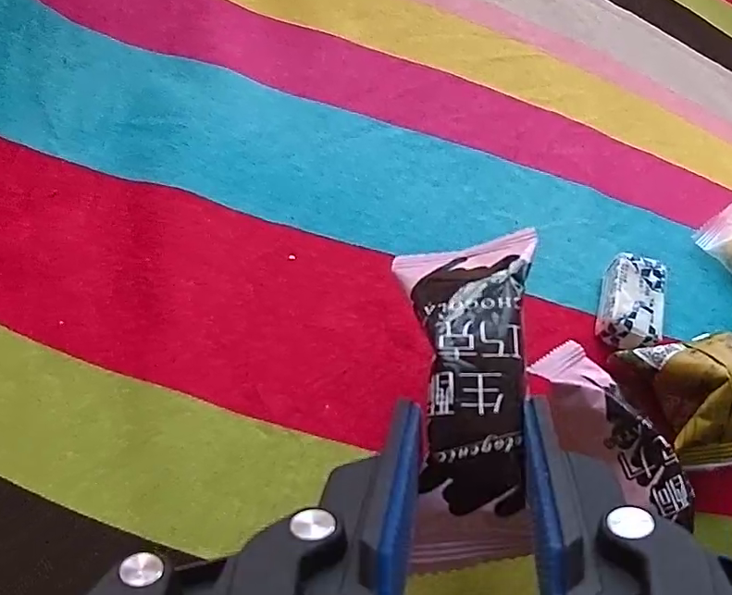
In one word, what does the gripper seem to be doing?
Grasping
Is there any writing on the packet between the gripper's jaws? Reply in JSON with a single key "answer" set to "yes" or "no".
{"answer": "yes"}
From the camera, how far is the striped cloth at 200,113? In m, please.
About 0.216 m.
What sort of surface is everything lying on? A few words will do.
a colorful striped cloth
